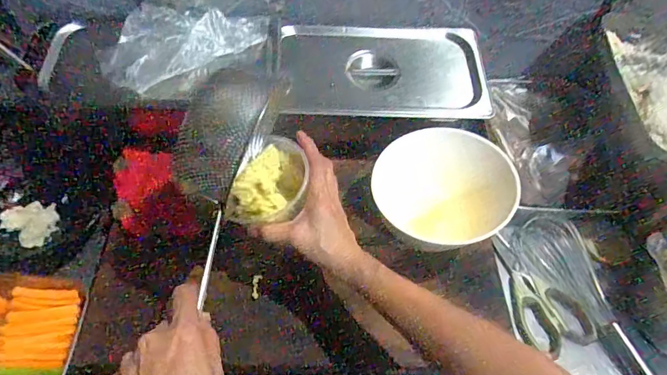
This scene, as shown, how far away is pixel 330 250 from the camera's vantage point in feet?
1.51

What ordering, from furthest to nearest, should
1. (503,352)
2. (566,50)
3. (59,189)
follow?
(566,50)
(59,189)
(503,352)

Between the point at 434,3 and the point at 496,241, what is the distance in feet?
1.20

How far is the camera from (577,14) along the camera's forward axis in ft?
2.30

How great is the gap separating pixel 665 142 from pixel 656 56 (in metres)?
0.20

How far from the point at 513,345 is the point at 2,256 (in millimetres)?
625

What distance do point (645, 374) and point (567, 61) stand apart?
17.84 inches

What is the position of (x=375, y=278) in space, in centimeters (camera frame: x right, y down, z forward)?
(4.1, 8.7, 43.6)

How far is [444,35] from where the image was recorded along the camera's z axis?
0.67 meters

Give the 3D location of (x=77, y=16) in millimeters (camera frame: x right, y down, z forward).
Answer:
(-352, -235, 624)

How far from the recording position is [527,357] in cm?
35.7

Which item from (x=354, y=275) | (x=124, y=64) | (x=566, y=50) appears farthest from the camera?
(x=566, y=50)

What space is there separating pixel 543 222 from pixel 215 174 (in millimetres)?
468

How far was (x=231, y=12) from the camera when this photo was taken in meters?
0.66

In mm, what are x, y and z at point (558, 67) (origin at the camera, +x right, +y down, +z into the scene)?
(358, -190, 722)

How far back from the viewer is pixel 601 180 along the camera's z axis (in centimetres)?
64.4

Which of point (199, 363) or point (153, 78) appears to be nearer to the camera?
point (199, 363)

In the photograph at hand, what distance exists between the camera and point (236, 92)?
2.096 ft

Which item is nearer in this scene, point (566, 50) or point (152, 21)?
point (152, 21)

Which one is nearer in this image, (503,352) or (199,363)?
(199,363)

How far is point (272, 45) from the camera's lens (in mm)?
645

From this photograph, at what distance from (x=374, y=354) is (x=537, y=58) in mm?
553

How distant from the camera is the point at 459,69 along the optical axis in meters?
0.65
